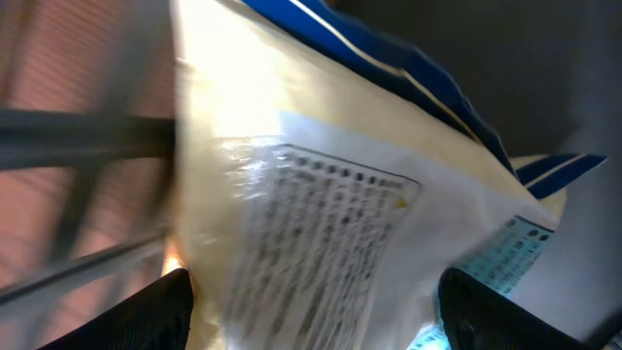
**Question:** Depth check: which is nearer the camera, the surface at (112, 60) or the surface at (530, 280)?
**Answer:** surface at (530, 280)

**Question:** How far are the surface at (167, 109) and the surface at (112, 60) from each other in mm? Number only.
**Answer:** 42

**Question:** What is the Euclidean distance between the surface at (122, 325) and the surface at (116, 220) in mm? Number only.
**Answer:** 145

